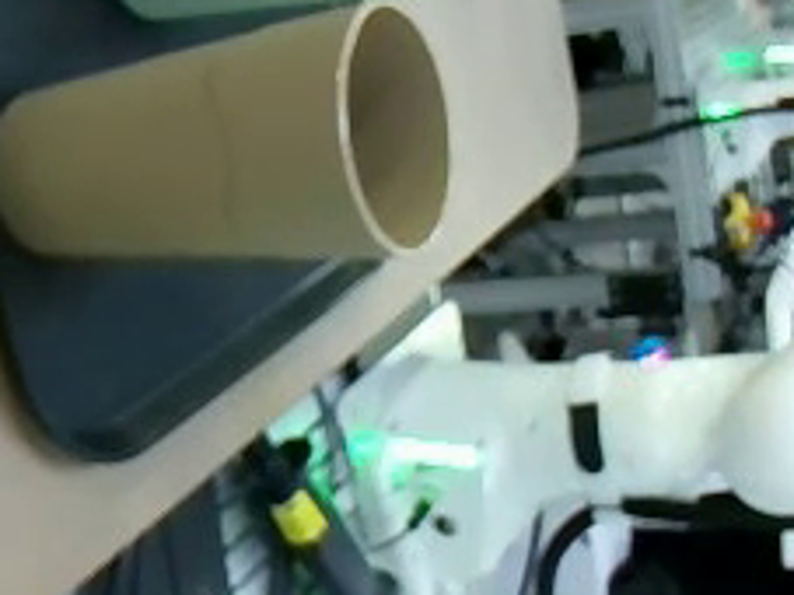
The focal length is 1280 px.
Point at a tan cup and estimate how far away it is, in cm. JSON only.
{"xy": [288, 138], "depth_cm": 39.3}
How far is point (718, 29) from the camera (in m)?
2.521
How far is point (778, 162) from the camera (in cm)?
243.3
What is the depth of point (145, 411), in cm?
54.6
